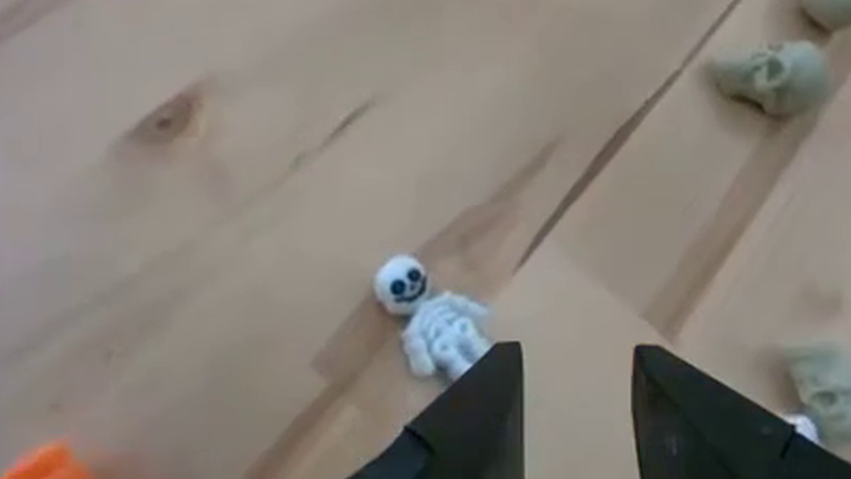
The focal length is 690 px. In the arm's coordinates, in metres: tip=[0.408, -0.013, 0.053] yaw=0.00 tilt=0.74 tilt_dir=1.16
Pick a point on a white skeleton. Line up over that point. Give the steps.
White skeleton: at (432, 316)
Going straight down, the gripper lands at: (478, 408)
Gap right in the picture ≈ -0.014 m
Gap up in the picture ≈ 0.019 m
Picture right, in the arm's axes = (cos(yaw), sin(yaw)) = (cos(0.00), sin(0.00)) = (1.000, 0.000)
Picture up, in the arm's axes = (-sin(yaw), cos(yaw)) = (0.000, 1.000)
Move = gap right × picture right + gap up × picture up = -0.014 × (1.000, 0.000) + 0.019 × (0.000, 1.000) = (-0.014, 0.019) m
New position = tip + move = (0.408, -0.013) + (-0.014, 0.019) = (0.394, 0.006) m
Length of the move = √((-0.014)² + 0.019²) = 0.024 m
Already lined up (within 0.02 m)? 0.024 ≥ 0.02, so no
